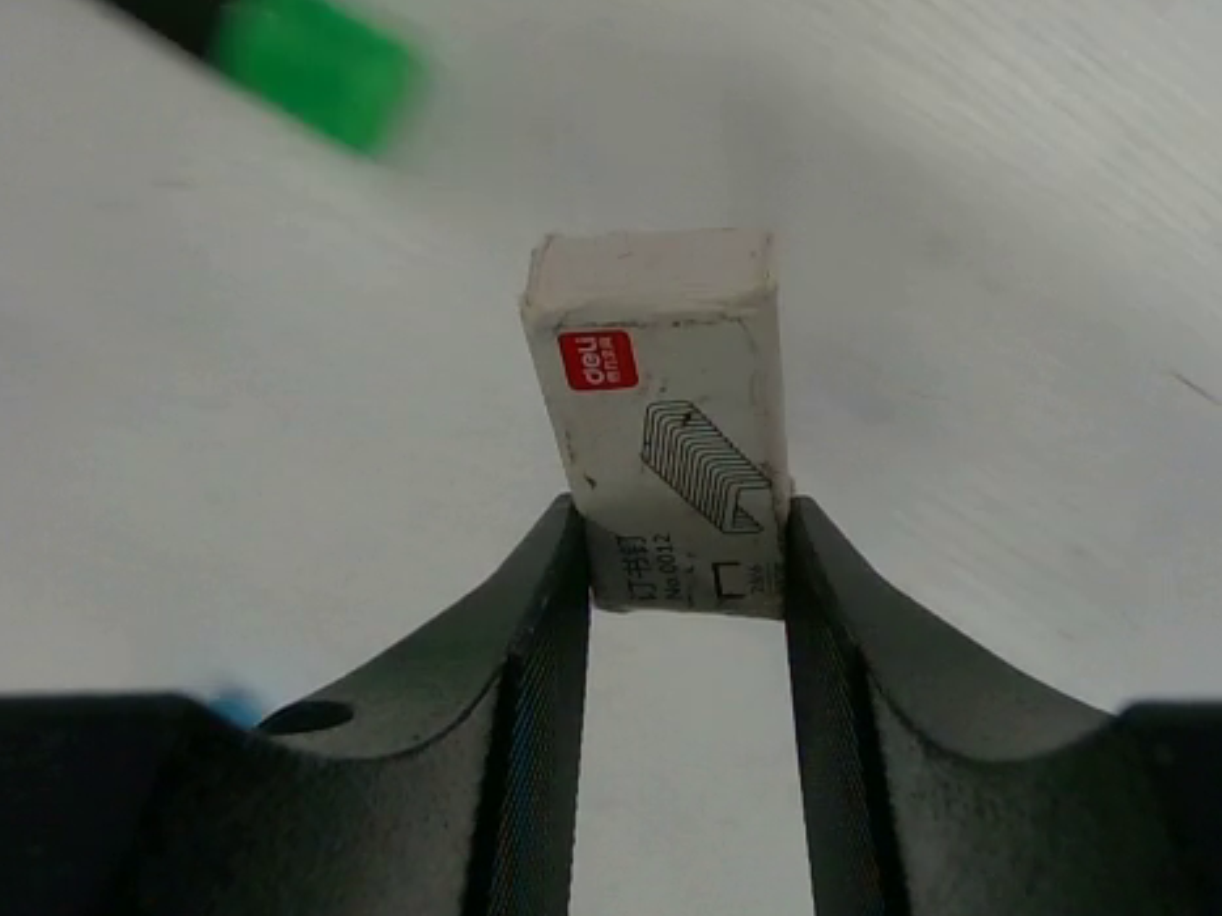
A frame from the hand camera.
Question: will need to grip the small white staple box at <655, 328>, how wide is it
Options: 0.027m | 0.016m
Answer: 0.027m

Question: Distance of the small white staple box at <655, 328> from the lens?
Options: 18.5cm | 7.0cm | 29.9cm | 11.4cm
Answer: 11.4cm

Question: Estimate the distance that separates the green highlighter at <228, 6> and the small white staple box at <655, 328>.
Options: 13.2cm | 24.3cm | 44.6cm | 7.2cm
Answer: 13.2cm

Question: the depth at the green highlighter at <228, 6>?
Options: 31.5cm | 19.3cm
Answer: 19.3cm

